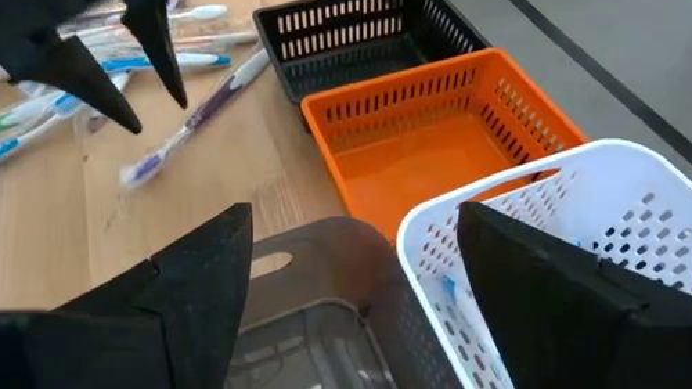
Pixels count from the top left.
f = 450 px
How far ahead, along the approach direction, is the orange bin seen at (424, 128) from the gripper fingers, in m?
around 0.227 m
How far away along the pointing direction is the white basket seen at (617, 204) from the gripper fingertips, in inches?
around 4.7 in
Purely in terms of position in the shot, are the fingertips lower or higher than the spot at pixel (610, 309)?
higher
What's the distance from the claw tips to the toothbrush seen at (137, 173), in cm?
around 24.5 cm
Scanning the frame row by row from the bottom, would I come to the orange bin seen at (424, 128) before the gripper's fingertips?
no
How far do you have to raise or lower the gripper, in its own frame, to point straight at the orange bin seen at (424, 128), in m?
0.053 m down
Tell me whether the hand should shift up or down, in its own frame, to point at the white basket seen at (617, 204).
down
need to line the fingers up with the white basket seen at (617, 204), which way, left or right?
right
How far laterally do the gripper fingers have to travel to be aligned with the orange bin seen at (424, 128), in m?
0.075 m to the right
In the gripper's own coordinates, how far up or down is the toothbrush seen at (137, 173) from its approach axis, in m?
0.075 m down
